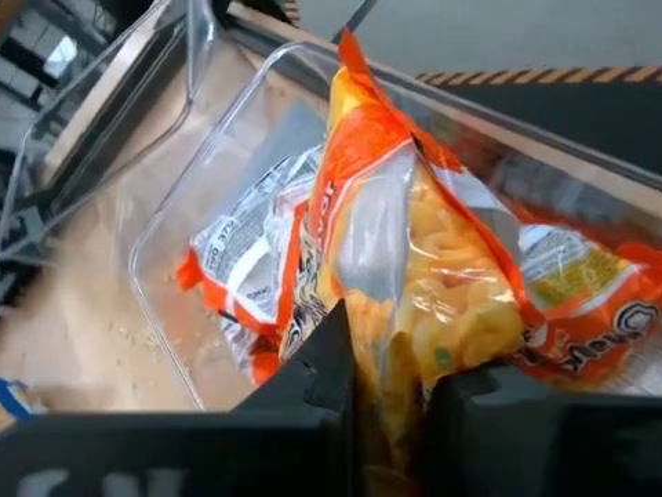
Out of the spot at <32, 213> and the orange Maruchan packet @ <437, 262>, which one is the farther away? the spot at <32, 213>
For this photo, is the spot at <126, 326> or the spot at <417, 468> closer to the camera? the spot at <417, 468>
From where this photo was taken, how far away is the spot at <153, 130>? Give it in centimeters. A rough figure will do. approx. 51 cm
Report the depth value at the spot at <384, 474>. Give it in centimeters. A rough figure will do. approx. 8 cm
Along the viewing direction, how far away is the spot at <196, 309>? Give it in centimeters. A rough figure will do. approx. 36 cm
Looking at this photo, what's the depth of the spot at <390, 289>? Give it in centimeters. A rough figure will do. approx. 9 cm
